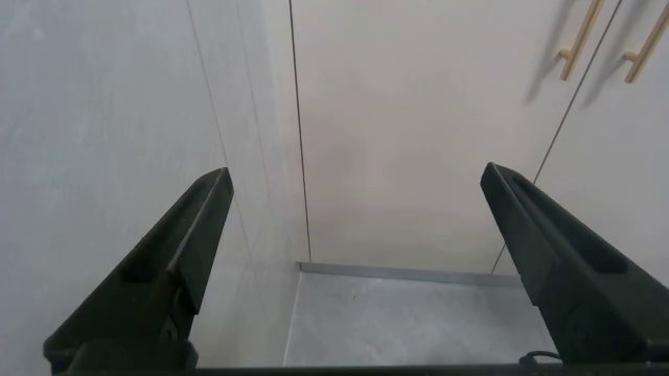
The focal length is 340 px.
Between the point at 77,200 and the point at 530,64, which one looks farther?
the point at 530,64

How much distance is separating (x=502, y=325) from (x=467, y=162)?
0.445 meters

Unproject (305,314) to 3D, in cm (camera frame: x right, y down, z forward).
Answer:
(-6.4, 28.3, 78.2)

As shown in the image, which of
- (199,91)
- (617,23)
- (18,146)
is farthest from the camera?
(617,23)

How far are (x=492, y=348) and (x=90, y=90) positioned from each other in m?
0.837

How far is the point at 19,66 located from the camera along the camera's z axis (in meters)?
0.130

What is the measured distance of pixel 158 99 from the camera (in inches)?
8.63

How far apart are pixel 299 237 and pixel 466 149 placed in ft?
1.211

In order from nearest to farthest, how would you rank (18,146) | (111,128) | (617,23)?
(18,146)
(111,128)
(617,23)

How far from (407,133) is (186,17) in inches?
14.66

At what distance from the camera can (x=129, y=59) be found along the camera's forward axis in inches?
7.48

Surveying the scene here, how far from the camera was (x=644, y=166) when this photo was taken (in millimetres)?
556

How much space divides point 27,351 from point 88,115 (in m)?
0.108

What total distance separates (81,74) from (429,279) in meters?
0.829

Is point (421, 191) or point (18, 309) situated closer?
point (18, 309)

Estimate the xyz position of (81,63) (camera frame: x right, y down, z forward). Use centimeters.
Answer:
(-11.9, -6.1, 15.8)

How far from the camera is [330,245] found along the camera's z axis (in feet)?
2.381

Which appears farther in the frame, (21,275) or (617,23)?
(617,23)

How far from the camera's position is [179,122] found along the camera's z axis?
246 millimetres

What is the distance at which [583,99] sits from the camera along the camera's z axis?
49.1 centimetres

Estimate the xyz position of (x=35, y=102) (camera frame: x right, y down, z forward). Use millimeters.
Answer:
(-122, -37, 137)

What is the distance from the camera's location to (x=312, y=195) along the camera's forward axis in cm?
63.8

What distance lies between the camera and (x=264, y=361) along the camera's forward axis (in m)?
0.539
